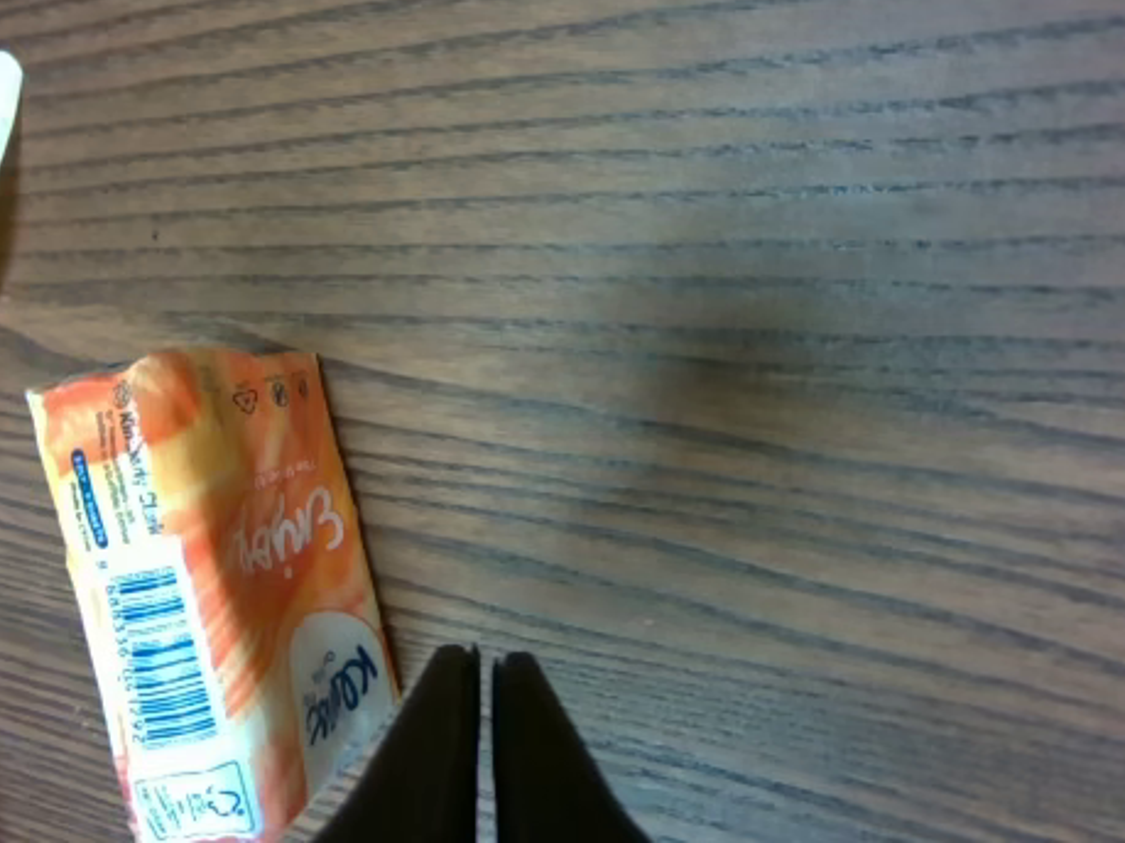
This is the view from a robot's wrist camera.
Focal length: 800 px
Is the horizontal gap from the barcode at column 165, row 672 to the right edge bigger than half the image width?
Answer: yes
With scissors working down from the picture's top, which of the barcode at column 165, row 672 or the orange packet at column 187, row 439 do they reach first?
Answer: the orange packet
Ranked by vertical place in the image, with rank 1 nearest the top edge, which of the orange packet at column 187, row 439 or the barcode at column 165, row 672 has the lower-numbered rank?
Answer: the orange packet
